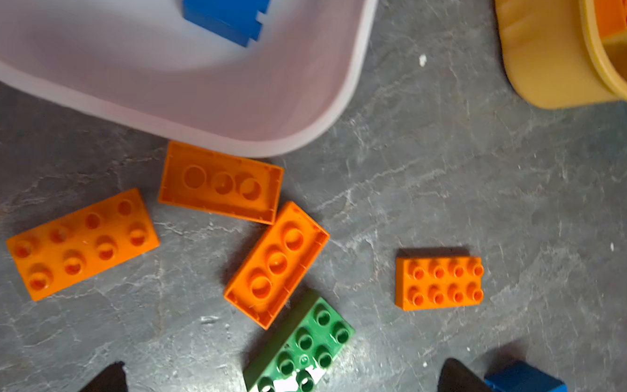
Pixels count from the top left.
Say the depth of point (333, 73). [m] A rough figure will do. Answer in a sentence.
The distance between the lens and point (333, 73) is 0.15 meters.
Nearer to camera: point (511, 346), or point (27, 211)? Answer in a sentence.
Between point (27, 211) and point (511, 346), the nearer to the camera turns out to be point (27, 211).
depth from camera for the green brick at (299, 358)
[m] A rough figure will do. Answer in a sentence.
The scene depth at the green brick at (299, 358) is 0.18 meters.
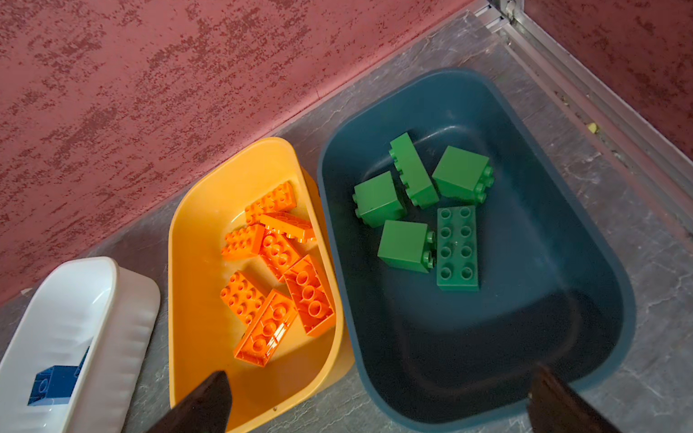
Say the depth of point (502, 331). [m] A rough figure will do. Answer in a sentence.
The distance between the lens and point (502, 331) is 0.22 meters.
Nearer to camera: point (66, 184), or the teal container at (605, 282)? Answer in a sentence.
Between the teal container at (605, 282) and point (66, 184), the nearer to the camera turns out to be the teal container at (605, 282).
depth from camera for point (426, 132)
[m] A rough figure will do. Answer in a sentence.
The scene depth at point (426, 132) is 0.31 meters.
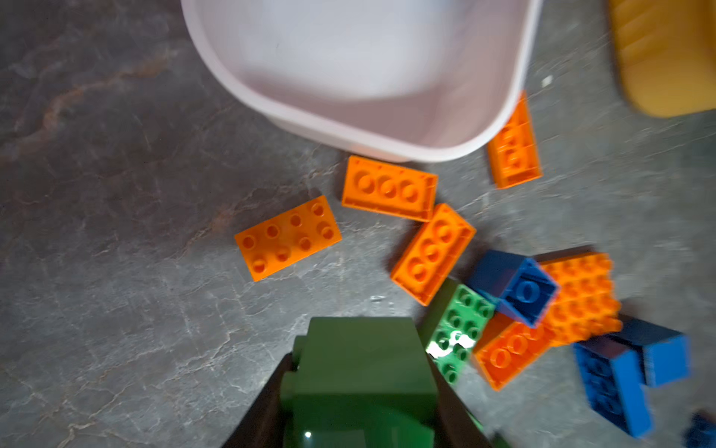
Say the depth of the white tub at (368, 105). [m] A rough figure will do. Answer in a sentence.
The distance between the lens and the white tub at (368, 105) is 0.18 meters.
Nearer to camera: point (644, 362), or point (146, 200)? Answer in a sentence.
Between point (146, 200) and point (644, 362), the nearer to the camera turns out to be point (146, 200).
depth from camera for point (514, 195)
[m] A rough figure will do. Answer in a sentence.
The scene depth at point (514, 195) is 0.21 meters.
